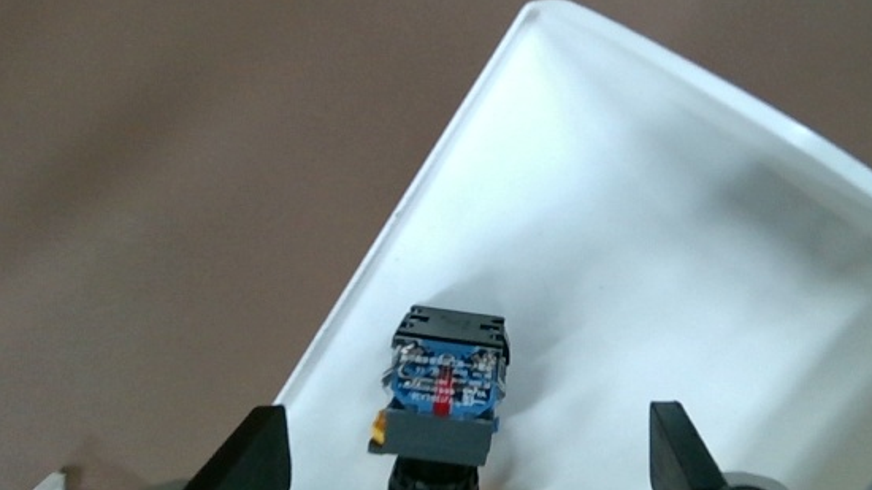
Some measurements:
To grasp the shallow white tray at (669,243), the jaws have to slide right.
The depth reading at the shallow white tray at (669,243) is 21 cm.
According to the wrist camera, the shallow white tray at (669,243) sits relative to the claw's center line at 4 cm up.
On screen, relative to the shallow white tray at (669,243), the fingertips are lower.
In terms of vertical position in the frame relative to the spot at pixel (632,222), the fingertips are further down.
